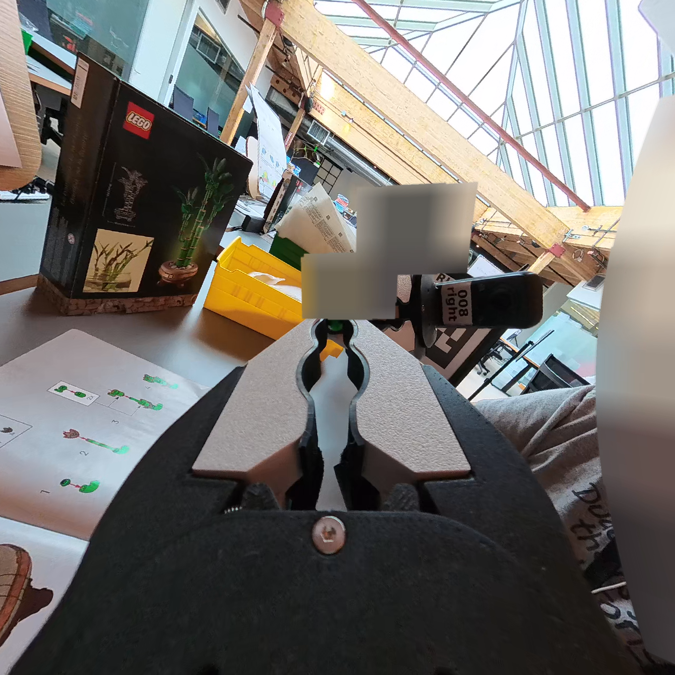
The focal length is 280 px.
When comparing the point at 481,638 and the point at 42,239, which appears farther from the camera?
the point at 42,239

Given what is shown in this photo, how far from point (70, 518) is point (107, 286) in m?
0.268

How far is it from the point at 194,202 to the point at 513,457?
44.8 centimetres

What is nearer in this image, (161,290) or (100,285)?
(100,285)

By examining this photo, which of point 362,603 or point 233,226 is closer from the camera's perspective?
point 362,603

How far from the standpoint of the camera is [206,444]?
0.231ft

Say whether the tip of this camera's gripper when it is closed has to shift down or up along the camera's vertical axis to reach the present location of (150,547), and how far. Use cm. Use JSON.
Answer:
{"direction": "down", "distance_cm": 5.3}

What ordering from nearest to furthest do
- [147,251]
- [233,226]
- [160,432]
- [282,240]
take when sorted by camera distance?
[160,432] < [147,251] < [282,240] < [233,226]

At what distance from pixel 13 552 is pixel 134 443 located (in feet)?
0.330

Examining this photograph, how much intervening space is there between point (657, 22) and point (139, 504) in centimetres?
275.5

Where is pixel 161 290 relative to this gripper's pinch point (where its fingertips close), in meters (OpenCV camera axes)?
(-0.267, -0.057, 0.278)

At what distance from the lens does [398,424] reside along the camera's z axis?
7.5cm

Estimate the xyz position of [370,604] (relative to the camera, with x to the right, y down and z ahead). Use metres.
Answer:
(0.005, 0.040, 0.042)

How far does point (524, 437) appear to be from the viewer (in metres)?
0.366

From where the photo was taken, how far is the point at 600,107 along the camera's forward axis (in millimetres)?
4731

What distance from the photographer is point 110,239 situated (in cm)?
32.8

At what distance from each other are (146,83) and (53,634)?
24.359 ft

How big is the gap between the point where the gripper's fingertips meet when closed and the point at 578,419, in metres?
0.359

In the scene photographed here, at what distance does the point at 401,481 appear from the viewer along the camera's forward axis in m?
0.064

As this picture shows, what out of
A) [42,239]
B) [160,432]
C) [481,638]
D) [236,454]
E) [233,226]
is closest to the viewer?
[481,638]

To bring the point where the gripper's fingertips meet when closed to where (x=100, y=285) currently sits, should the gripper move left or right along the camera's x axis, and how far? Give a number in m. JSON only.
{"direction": "left", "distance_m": 0.294}

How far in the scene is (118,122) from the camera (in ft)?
0.881

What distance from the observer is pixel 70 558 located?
0.623ft

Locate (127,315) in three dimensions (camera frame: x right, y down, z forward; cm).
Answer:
(-30.0, -3.1, 40.5)

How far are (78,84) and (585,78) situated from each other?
7414 millimetres

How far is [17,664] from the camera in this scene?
1.60 inches

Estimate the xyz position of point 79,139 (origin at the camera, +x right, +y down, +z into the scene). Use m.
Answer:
(-0.252, -0.194, 0.277)
